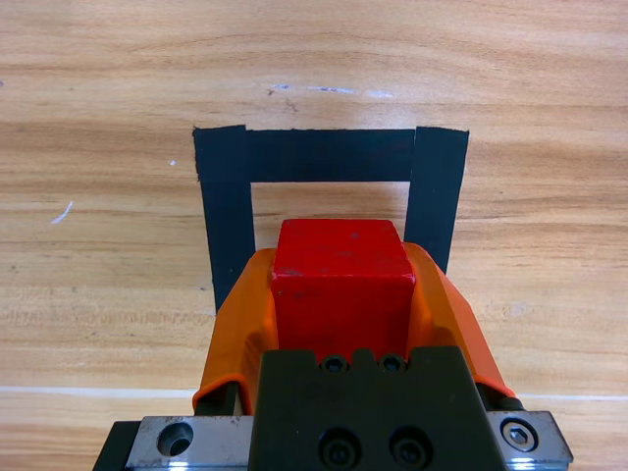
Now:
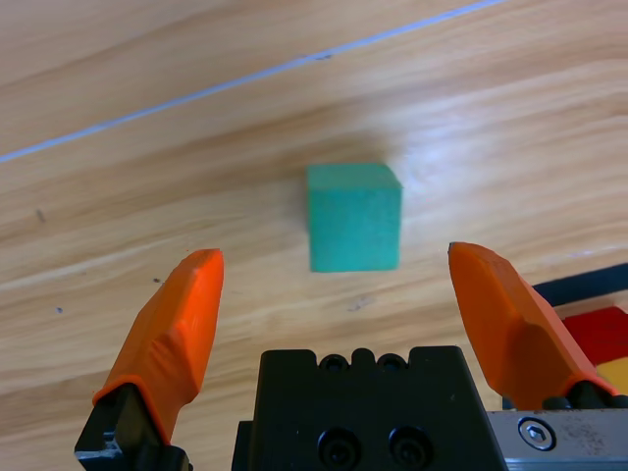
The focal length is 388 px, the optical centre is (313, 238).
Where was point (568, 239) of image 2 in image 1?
[317, 57]
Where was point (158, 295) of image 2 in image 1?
on the gripper
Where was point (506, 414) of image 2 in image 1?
on the gripper
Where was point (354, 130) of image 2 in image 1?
out of view
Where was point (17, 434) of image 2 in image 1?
out of view
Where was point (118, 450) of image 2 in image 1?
on the gripper
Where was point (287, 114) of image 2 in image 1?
out of view
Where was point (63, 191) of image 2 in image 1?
out of view
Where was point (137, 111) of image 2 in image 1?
out of view
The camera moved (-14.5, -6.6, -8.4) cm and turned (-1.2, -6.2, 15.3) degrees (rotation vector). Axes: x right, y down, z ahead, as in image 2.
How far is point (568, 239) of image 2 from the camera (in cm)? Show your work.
In image 1: (317, 57)
Lens distortion: small
Without the rotation = (317, 57) rotated by (1.2, 6.2, -15.3) degrees = (309, 47)
Shift in x = 309 - 568 = -259 px
Pixels from centre = 309 - 313 = -4 px
Depth = (focal length * move right - pixels from centre * move ahead) / shift = (388 * (-14.5) - (-4) * (-8.4)) / (-259) = (-5626 - 33.6) / (-259) = -5659.6 / (-259) = 21.9 cm
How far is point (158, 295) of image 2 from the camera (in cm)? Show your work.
In image 1: it moves with the camera, so can't triangulate
Depth by eye ~ 10.7 cm
